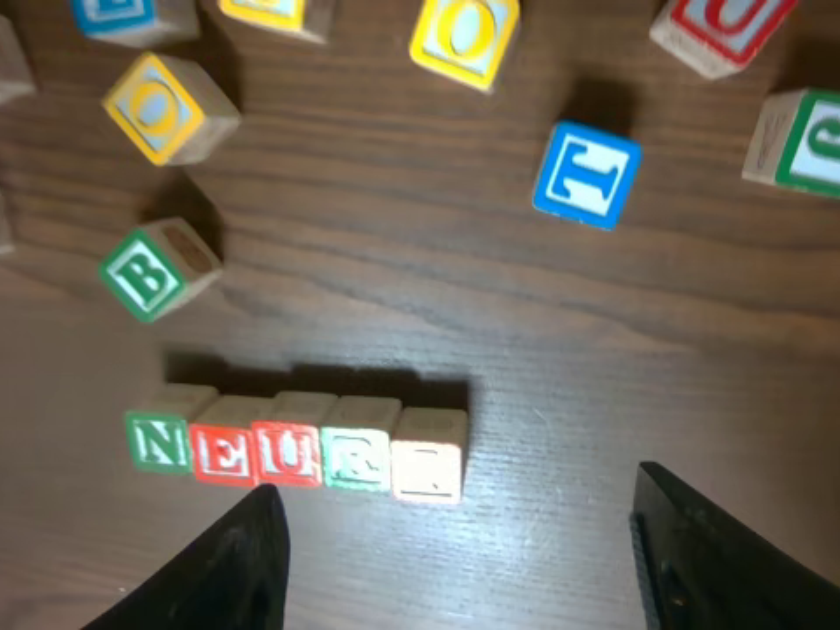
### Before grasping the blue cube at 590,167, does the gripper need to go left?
no

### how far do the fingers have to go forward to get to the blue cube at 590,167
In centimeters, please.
12

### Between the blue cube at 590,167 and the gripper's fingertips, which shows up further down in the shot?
the gripper's fingertips

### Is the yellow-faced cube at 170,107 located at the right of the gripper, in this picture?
no

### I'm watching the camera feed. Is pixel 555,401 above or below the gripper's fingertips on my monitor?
above

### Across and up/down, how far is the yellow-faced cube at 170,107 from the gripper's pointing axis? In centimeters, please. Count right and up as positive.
[-10, 5]

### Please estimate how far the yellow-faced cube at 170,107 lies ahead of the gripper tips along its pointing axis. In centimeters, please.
15

